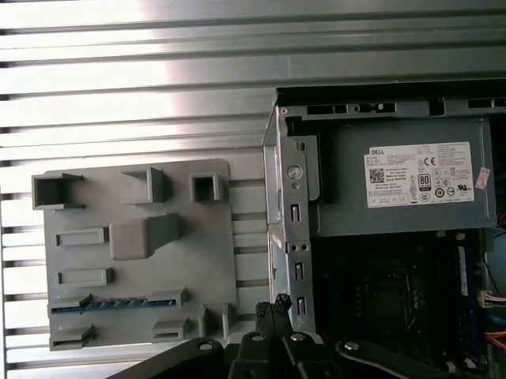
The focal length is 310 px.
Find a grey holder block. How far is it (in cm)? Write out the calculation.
Position in the image: (136, 237)
Opposite edges: (142, 218), (146, 257)
Apparent size = √((146 − 142)² + (257 − 218)²) = 39 px
Physical size ≈ 2.9 cm
Depth = focal length × physical size / apparent size = 310 × 2.9 / 39 = 23.1 cm
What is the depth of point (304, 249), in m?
0.20
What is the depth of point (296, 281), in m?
0.20
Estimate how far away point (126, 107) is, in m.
0.38
